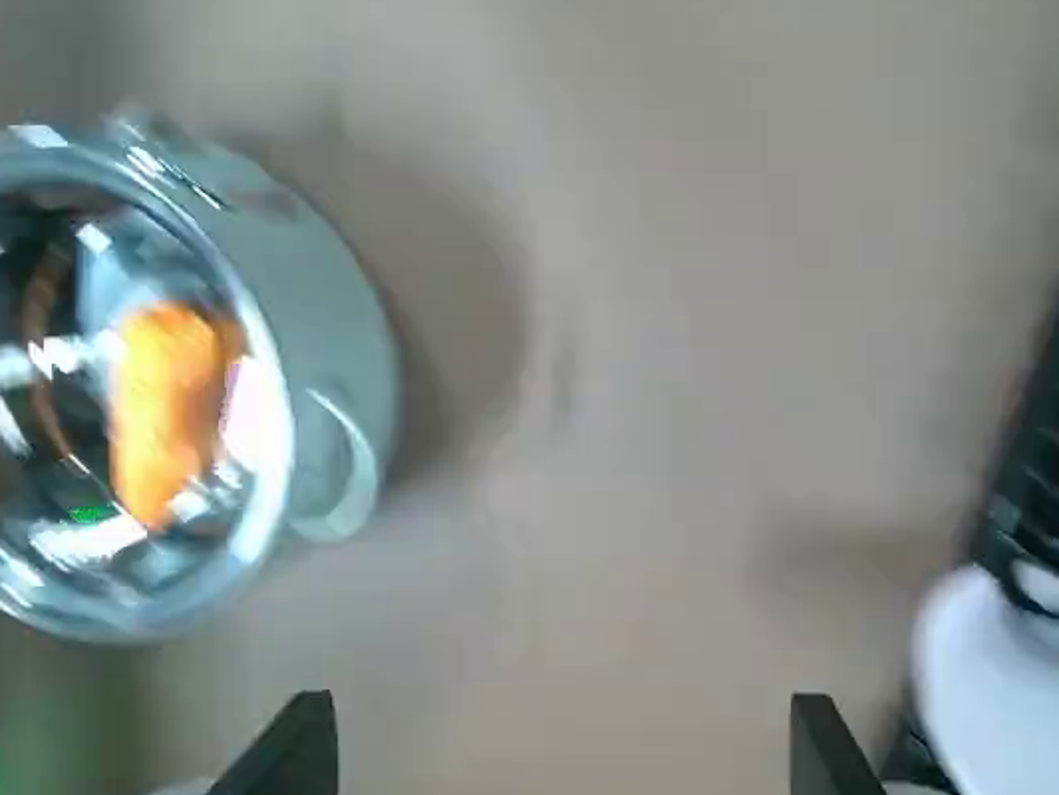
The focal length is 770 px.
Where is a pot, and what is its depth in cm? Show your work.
Position in the image: (326, 318)
Edges: (185, 136), (185, 629)
Size in pixels = 629 − 136 = 493 px
Physical size ≈ 25.8 cm
Depth = focal length × physical size ÷ size in pixels = 770 × 25.8 ÷ 493 = 40.3 cm
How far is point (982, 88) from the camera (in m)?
0.39
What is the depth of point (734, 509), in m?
0.46
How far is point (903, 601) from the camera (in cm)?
45.1
